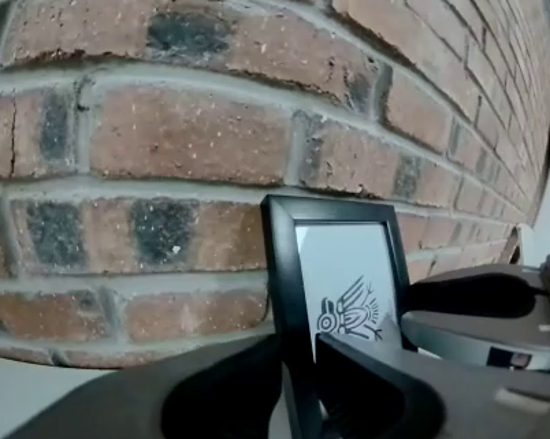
(1) What is the depth value of the surface at (x=298, y=140)? Say it as you would aloud.
Solution: Twelve centimetres.
(2) What is the depth value of the surface at (x=283, y=274)? Say it as you would aloud.
Solution: Eleven centimetres.
(3) What is the depth value of the surface at (x=214, y=119)? Say it as you would aloud.
Solution: Ten centimetres.
